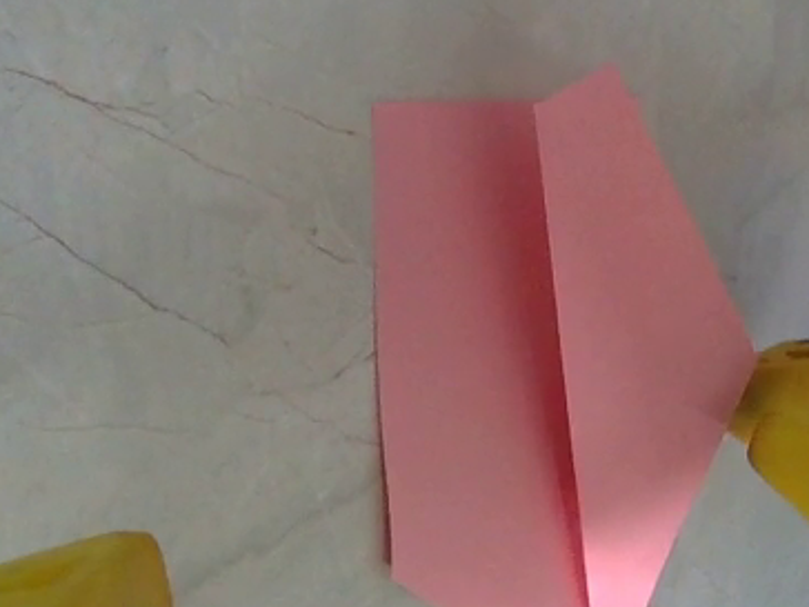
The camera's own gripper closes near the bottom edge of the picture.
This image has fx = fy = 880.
### Please estimate the fingertips' distance from the paper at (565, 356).
11.7 centimeters

